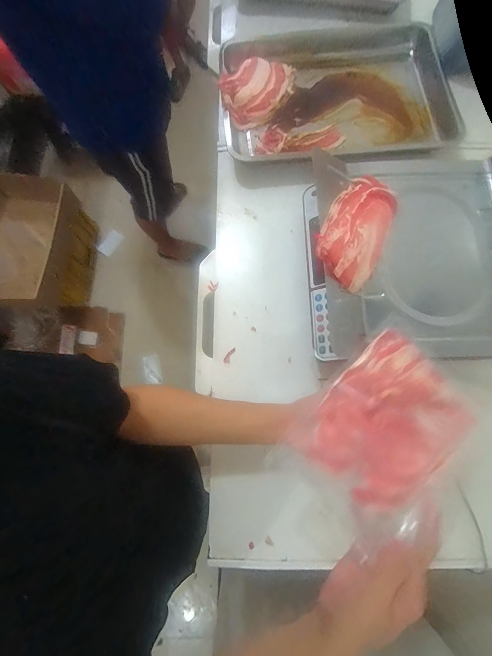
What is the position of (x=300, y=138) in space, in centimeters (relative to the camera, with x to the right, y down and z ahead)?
(12.0, -41.9, 63.5)

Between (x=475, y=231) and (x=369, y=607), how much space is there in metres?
0.54

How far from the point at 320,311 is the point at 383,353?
0.430 feet

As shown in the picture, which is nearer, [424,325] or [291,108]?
[424,325]

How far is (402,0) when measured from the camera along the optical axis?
2.210ft

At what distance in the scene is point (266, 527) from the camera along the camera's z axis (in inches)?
19.03

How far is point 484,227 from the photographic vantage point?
1.572 feet

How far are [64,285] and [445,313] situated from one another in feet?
5.20

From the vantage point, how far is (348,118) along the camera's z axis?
652mm

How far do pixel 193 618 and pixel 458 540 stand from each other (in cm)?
132.6

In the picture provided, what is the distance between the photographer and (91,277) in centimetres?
150.0

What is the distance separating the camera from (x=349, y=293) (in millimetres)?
440

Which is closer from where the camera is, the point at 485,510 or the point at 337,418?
the point at 337,418

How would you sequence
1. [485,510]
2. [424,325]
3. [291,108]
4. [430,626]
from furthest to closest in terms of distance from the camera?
[430,626] → [291,108] → [485,510] → [424,325]

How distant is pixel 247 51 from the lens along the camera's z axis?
0.66 m

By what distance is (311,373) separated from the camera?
1.751ft

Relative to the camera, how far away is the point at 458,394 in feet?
1.38

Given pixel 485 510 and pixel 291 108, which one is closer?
pixel 485 510

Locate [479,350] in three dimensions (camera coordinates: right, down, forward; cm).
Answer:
(35.0, 3.3, 42.9)

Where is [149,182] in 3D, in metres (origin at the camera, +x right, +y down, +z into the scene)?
(-0.366, -0.555, 1.092)

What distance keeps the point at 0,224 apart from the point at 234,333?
150.1cm

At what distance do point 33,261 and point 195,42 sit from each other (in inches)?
72.26

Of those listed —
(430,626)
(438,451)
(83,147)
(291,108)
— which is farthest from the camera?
(83,147)
